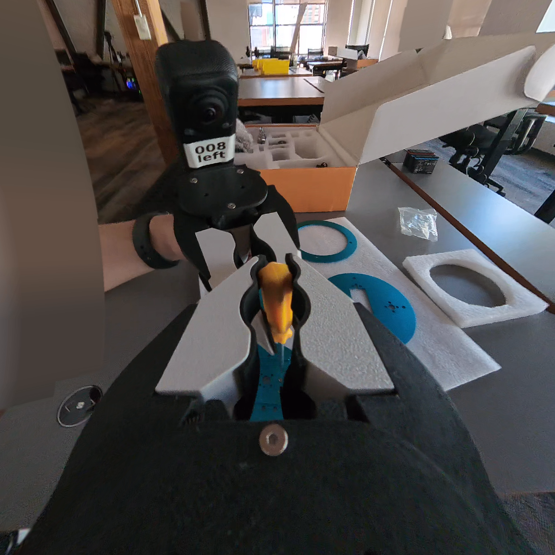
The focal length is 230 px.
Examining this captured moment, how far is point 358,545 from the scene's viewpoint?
38 millimetres

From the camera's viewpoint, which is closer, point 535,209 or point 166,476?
point 166,476

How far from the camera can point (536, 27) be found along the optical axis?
103.15 inches

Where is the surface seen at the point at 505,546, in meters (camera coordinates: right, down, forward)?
(0.039, 0.046, 0.040)

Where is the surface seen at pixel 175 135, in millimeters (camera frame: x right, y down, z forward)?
(-69, -97, 158)

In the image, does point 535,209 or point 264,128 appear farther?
point 535,209

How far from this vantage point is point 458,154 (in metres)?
1.860

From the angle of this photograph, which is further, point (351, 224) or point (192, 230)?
point (351, 224)

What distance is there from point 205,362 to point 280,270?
0.064 metres

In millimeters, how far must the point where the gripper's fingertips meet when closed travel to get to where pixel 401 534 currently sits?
129

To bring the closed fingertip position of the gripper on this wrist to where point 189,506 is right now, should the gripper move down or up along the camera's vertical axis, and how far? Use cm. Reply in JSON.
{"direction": "down", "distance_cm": 5.4}

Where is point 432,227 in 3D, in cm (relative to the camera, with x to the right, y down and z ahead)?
(26.6, -8.6, 39.8)

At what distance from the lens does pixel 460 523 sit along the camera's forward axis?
40 millimetres

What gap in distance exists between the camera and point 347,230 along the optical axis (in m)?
0.407

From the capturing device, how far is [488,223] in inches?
17.05

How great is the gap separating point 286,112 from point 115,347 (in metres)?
1.471

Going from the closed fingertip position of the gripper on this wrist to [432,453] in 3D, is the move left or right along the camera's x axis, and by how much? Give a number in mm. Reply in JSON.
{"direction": "right", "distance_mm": 36}

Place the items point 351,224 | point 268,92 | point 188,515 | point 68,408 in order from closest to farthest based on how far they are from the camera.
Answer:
point 188,515 → point 68,408 → point 351,224 → point 268,92

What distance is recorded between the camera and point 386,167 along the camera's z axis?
64.4 centimetres

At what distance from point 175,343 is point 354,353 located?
2.31 inches

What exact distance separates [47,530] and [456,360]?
0.302 meters

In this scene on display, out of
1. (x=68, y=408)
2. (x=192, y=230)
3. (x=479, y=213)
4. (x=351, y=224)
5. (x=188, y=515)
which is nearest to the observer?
(x=188, y=515)

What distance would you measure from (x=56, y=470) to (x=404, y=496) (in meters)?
0.258

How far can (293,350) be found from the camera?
0.076 meters

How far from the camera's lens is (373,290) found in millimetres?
307

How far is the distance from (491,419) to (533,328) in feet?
0.471

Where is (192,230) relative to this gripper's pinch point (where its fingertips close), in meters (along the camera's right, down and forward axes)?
(-0.062, -0.022, 0.021)
